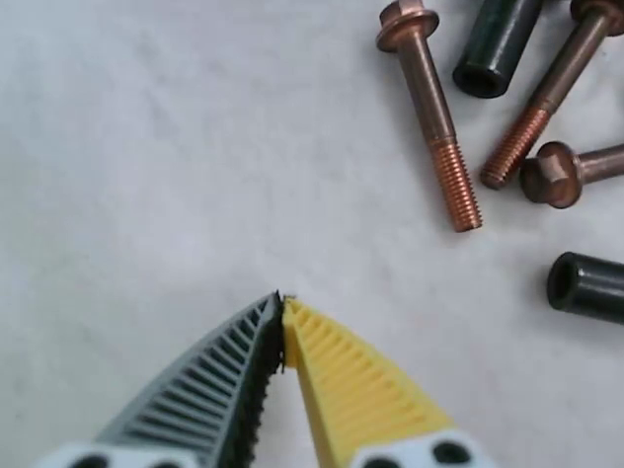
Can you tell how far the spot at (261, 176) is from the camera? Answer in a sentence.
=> In camera coordinates, the spot at (261, 176) has a depth of 15.2 cm.
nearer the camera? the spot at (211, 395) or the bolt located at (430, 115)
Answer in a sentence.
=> Between the spot at (211, 395) and the bolt located at (430, 115), the one that comes first in depth is the spot at (211, 395).
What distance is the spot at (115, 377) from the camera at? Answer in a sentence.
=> Seen from the camera, the spot at (115, 377) lies at a depth of 14.3 cm.
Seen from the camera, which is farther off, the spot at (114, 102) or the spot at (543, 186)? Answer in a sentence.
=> In terms of distance to the camera, between the spot at (114, 102) and the spot at (543, 186) the larger belongs to the spot at (114, 102).
